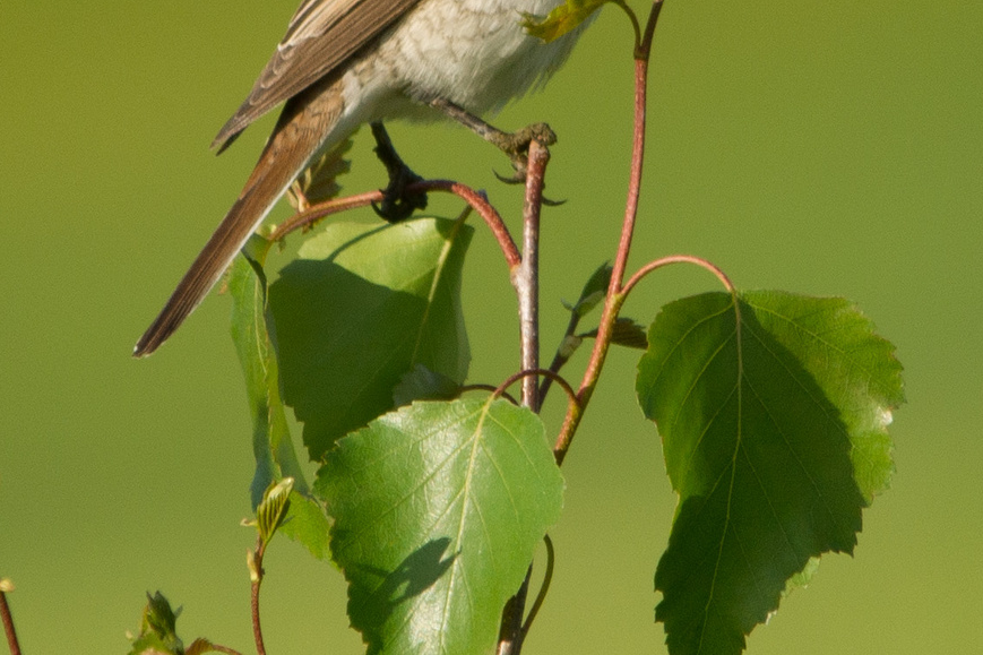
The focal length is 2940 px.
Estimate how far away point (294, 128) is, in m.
0.854
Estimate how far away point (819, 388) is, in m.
0.588
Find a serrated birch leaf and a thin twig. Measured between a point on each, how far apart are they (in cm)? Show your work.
Serrated birch leaf: at (269, 406), depth ≈ 61.2 cm
Thin twig: at (628, 231), depth ≈ 56.7 cm
Difference across the image ≈ 8.5 cm
Depth difference = 61.2 - 56.7 = 4.5 cm
Total distance = √(difference across the image² + depth difference²) = √(8.5² + 4.5²) = 9.6 cm
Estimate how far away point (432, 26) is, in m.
0.877
